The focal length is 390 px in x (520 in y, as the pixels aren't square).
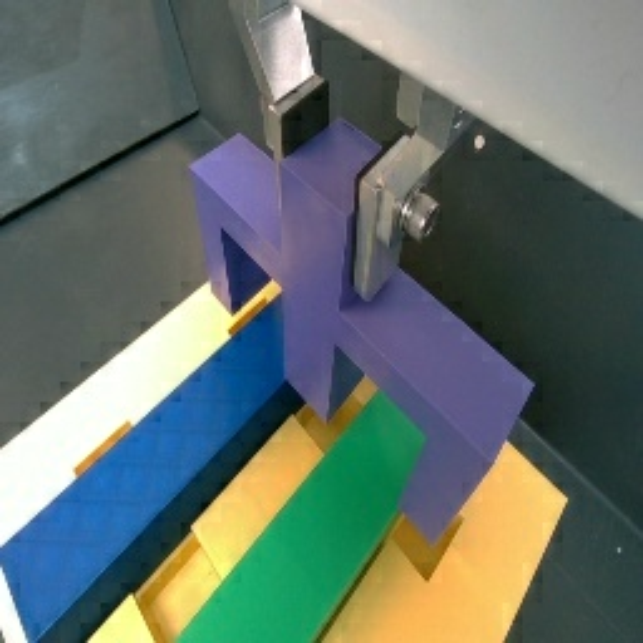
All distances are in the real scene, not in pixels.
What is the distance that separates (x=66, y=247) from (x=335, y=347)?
0.318 meters

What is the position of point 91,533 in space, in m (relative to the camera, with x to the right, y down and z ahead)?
(-0.096, 0.069, 0.167)

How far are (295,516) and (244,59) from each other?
34.5cm

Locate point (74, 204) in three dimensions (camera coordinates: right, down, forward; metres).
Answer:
(-0.241, -0.088, 0.390)

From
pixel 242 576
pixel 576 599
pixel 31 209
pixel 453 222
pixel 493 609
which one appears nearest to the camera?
pixel 242 576

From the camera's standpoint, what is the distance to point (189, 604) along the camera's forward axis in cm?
20.2

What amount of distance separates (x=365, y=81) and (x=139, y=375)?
0.230 metres

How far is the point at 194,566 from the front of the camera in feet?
0.688

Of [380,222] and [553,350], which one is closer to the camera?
[380,222]

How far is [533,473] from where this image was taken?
8.51 inches

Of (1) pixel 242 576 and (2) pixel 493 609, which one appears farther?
(2) pixel 493 609

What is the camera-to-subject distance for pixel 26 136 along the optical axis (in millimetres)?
383

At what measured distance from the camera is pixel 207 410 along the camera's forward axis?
0.645ft

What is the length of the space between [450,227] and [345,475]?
17.7 cm

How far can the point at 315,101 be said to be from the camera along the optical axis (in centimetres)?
13.7

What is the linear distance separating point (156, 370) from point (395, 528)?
155 millimetres

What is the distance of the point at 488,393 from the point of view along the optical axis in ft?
0.443

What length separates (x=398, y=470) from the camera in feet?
0.608

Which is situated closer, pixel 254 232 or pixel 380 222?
pixel 380 222

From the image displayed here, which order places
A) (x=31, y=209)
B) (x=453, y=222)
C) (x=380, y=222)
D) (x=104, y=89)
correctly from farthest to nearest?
(x=104, y=89) > (x=31, y=209) > (x=453, y=222) > (x=380, y=222)

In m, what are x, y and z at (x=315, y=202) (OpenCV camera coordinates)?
(0.000, -0.030, 0.133)

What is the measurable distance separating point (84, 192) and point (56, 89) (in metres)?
0.083

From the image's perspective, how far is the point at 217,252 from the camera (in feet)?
0.692
